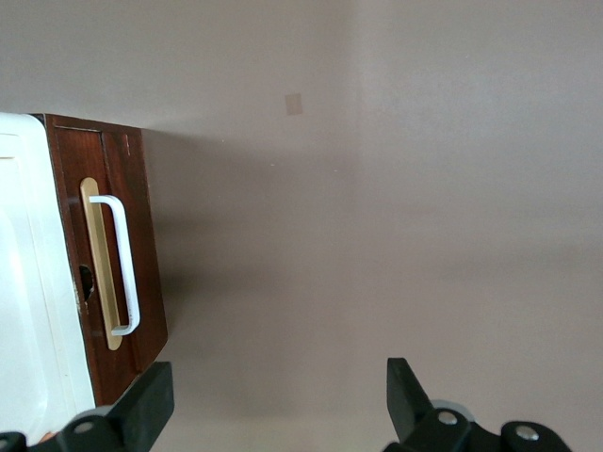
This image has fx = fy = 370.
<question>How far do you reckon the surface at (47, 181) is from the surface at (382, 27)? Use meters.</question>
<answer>The distance is about 0.463 m.</answer>
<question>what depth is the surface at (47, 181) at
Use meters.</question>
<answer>The surface at (47, 181) sits about 0.344 m away.</answer>
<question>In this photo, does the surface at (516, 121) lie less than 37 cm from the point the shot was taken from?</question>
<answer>no</answer>
